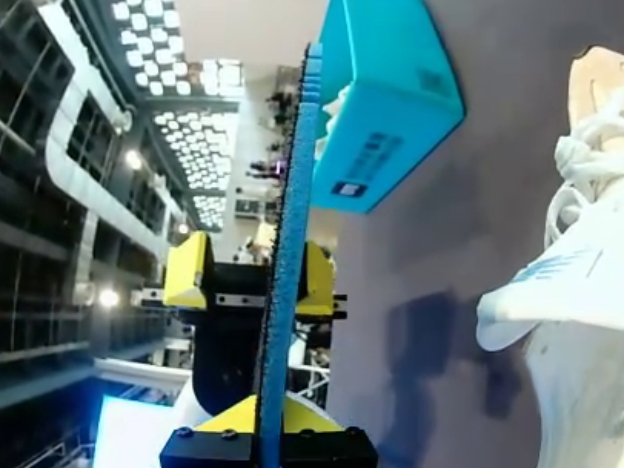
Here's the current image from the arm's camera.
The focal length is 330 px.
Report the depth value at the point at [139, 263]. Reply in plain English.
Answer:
The z-distance from the camera to the point at [139, 263] is 23.9 feet.
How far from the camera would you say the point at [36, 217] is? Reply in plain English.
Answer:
Seen from the camera, the point at [36, 217] lies at a depth of 13.7 feet.
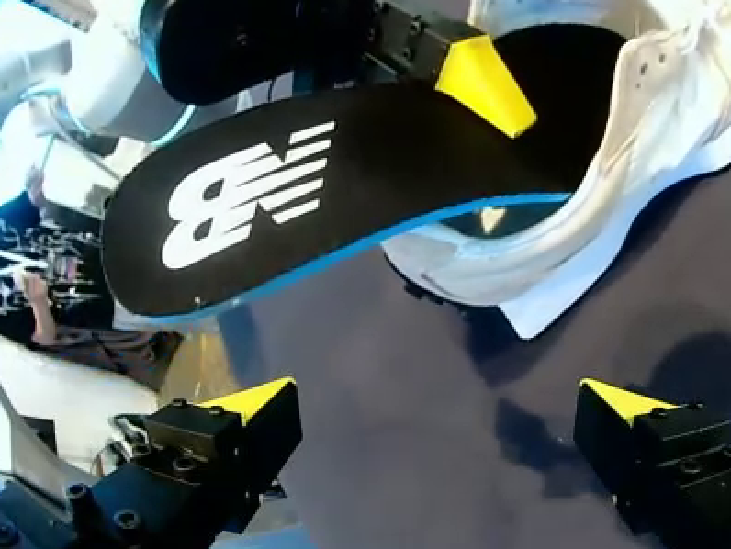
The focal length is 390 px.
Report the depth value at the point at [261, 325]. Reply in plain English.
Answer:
The z-distance from the camera to the point at [261, 325] is 1.3 feet.
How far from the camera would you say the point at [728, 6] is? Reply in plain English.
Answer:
Seen from the camera, the point at [728, 6] lies at a depth of 0.3 feet.
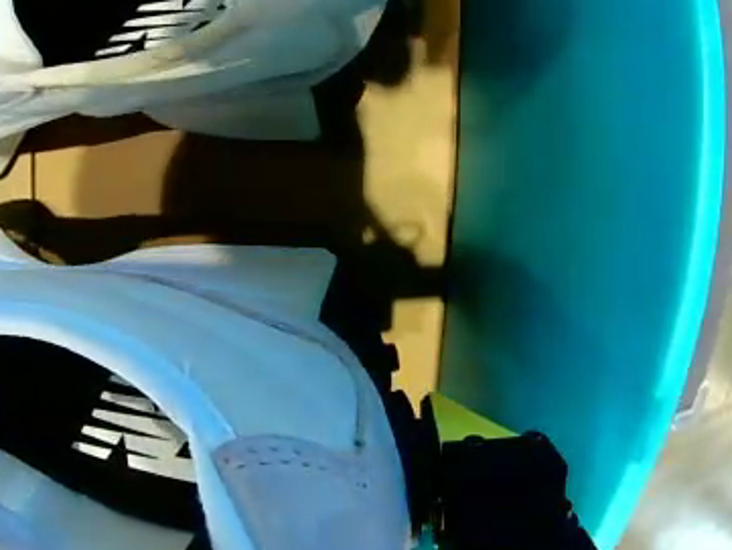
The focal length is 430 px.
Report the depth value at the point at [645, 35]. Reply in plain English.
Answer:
The z-distance from the camera to the point at [645, 35] is 0.2 feet.
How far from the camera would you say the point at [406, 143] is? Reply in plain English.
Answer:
Seen from the camera, the point at [406, 143] lies at a depth of 0.6 feet.
